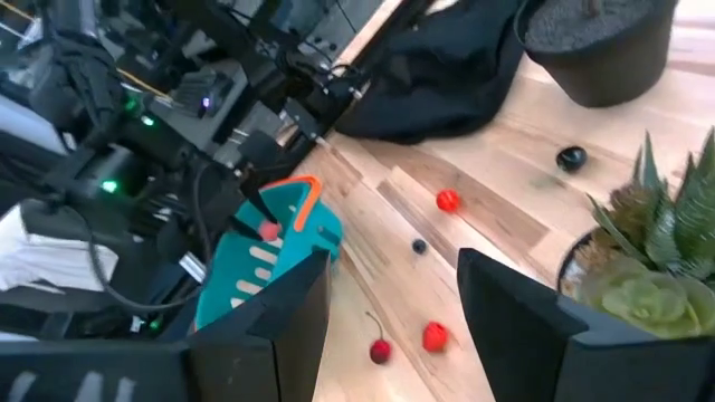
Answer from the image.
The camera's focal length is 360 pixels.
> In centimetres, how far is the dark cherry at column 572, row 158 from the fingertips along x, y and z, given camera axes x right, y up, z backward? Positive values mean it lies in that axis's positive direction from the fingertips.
17.8, 5.8, -21.7
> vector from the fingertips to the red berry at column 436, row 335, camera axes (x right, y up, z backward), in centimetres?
5.5, -10.5, -22.4
